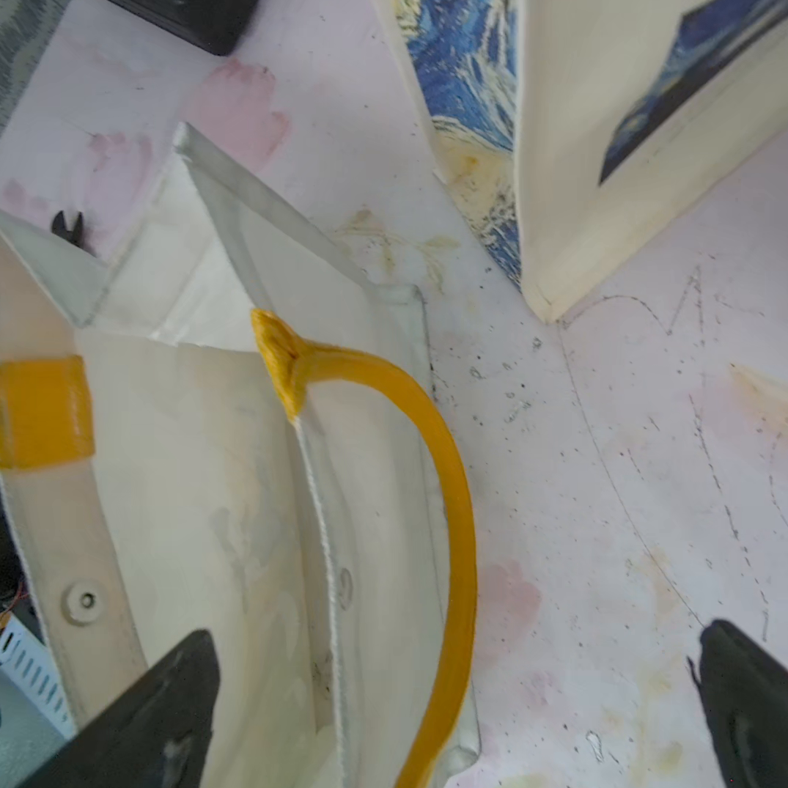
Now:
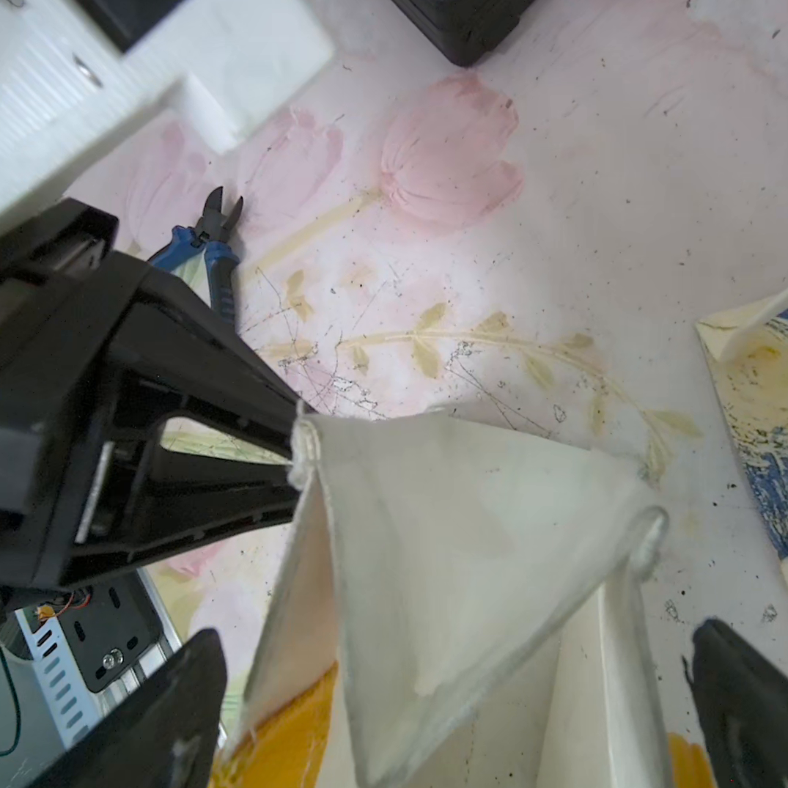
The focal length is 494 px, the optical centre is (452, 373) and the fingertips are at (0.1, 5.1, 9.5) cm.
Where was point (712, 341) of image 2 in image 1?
[443, 175]
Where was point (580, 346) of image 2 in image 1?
[363, 219]
